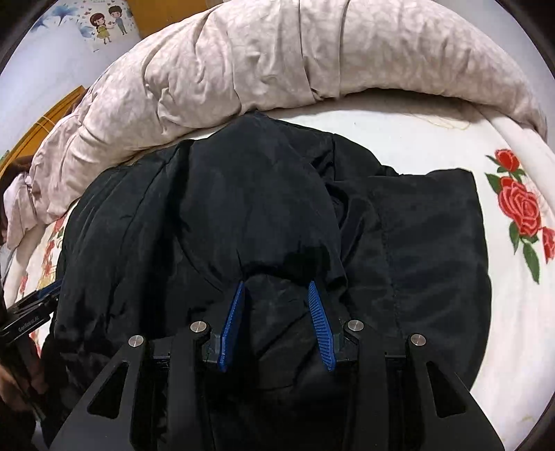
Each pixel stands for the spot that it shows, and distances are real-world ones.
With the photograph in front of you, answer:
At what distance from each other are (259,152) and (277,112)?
0.828 ft

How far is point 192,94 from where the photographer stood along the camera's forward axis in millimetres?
298

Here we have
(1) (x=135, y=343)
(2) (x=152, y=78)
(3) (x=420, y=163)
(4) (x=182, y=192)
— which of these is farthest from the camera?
(2) (x=152, y=78)

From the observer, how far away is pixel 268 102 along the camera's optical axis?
0.313 meters

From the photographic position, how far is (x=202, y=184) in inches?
5.51

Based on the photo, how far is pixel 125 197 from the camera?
129 millimetres

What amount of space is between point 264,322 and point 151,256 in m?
0.075

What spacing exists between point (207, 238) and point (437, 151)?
0.287m

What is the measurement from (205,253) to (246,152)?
76 millimetres

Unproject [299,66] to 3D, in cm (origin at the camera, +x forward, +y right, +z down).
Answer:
(25.0, 3.6, -25.1)

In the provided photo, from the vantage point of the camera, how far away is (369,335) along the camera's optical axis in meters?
0.068

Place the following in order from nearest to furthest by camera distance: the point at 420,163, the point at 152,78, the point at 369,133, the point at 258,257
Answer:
the point at 258,257 < the point at 420,163 < the point at 369,133 < the point at 152,78

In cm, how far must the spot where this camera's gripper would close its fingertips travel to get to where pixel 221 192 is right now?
7.3

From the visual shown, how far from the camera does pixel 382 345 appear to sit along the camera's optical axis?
6.2cm

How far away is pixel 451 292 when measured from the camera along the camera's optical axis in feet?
0.301

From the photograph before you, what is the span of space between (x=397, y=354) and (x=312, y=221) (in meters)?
0.081

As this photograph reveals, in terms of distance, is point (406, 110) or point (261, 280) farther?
point (406, 110)

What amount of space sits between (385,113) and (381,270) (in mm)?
291

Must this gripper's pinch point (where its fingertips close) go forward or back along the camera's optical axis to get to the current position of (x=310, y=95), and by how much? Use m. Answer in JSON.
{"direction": "forward", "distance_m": 0.169}

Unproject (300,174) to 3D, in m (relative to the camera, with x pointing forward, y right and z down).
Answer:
(0.130, 0.016, -0.036)

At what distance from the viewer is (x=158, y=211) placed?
0.123 metres

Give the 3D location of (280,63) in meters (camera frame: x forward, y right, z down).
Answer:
(0.251, 0.007, -0.259)

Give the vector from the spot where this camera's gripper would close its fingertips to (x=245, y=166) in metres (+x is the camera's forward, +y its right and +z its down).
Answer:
(0.010, -0.022, -0.082)

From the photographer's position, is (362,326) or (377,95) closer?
(362,326)

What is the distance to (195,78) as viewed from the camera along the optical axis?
28.2cm

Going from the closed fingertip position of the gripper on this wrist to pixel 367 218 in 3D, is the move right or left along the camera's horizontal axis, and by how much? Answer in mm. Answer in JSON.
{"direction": "right", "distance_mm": 57}

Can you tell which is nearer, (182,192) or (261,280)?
(261,280)
